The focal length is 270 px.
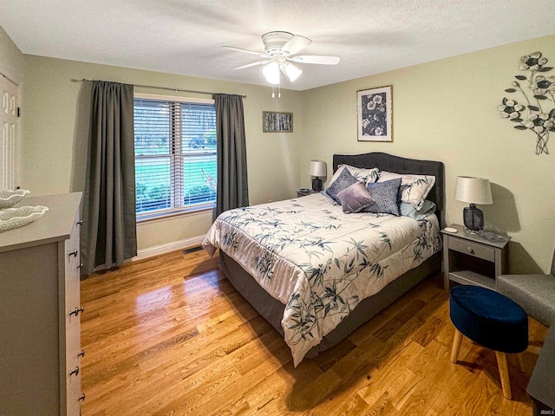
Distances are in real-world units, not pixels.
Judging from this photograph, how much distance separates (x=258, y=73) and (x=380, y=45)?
1.59 metres

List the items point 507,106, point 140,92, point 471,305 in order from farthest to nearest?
point 140,92 → point 507,106 → point 471,305

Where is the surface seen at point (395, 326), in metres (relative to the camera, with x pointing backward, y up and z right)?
(-2.26, -0.98, 0.97)

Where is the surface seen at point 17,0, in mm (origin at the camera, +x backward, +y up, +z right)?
(-1713, 1304, -1631)

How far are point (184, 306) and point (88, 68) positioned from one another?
2.77m

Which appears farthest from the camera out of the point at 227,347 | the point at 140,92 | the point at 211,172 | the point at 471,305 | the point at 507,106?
the point at 211,172

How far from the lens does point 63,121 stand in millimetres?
2928

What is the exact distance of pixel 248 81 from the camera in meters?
4.00

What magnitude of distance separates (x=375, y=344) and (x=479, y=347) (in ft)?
2.47

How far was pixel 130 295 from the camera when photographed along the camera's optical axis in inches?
109

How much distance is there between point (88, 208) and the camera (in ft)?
10.1

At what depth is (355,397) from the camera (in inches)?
64.6

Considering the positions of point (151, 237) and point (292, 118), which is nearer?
point (151, 237)

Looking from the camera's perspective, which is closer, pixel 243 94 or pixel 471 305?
pixel 471 305

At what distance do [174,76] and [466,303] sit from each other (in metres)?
3.88

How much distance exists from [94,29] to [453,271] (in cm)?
391

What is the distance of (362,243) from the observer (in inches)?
84.8

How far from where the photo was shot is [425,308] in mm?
2496

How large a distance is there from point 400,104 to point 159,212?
345 cm

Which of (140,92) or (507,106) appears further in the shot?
(140,92)

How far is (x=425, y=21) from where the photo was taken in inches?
81.0

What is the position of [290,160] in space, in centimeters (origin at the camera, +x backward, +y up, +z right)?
(-486, 84, 22)

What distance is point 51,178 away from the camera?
9.59 ft
